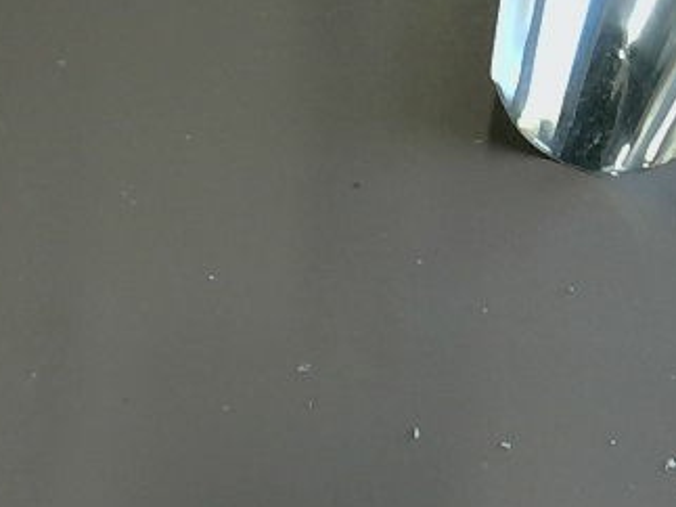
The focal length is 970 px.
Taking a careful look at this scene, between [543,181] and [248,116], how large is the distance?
102mm

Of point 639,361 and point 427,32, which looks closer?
point 639,361

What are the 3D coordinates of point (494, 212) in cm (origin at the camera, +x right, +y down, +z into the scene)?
(5.2, -1.4, 31.6)

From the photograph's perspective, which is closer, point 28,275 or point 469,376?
point 469,376

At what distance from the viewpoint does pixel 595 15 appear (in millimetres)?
300

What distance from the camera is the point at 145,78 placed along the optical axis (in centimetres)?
33.9

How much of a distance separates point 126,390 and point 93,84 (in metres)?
0.105

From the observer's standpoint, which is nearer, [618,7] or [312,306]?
[618,7]

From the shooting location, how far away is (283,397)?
0.322 metres

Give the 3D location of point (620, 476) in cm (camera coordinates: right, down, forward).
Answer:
(9.0, 7.1, 30.2)

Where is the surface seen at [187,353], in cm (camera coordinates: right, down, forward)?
(-4.9, 3.3, 32.8)

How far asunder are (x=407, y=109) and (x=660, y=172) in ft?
0.284

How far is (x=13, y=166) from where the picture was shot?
1.128 feet

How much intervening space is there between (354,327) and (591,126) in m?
0.101

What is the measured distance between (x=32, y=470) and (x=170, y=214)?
0.095 m

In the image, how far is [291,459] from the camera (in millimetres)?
319

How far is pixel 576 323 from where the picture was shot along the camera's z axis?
1.012 feet

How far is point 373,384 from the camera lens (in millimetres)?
317

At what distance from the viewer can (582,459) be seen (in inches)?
11.97

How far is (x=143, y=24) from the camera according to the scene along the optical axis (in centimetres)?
34.2

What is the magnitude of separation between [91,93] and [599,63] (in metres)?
0.172
